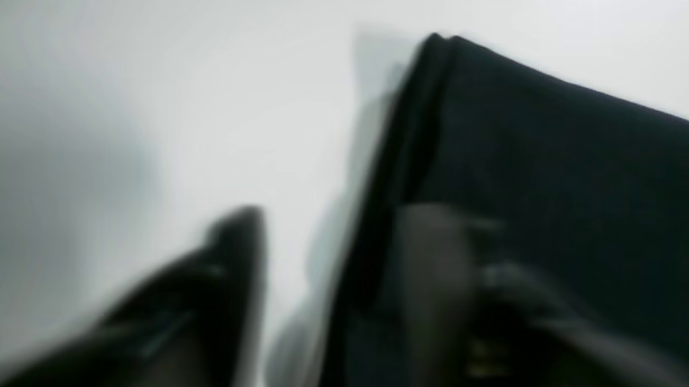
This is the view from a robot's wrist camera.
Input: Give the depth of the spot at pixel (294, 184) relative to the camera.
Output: About 0.198 m.
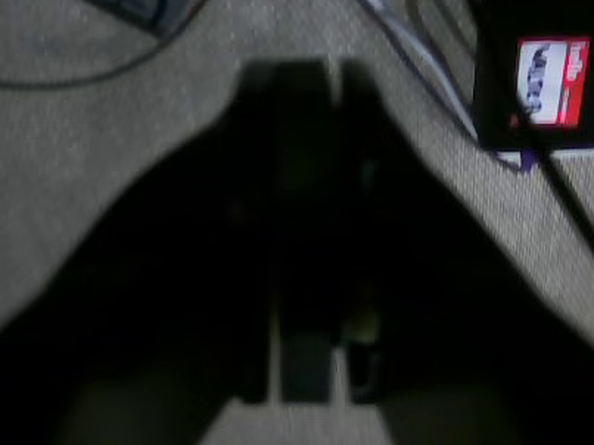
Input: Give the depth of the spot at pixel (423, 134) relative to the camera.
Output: About 0.685 m.
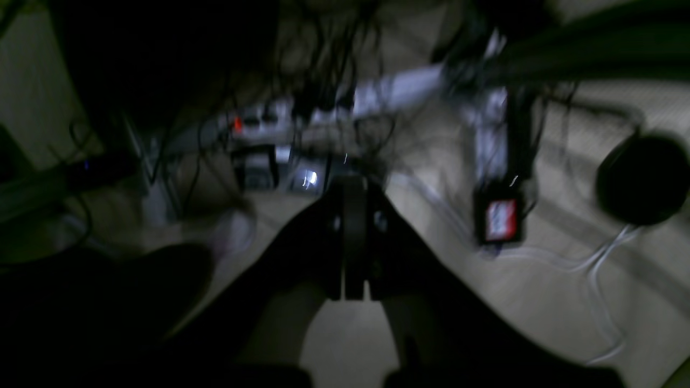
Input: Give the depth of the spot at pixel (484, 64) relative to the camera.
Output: About 0.490 m.
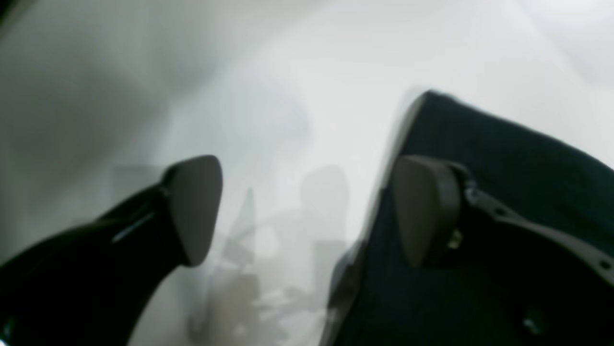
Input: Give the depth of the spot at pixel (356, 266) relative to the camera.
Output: About 0.166 m.
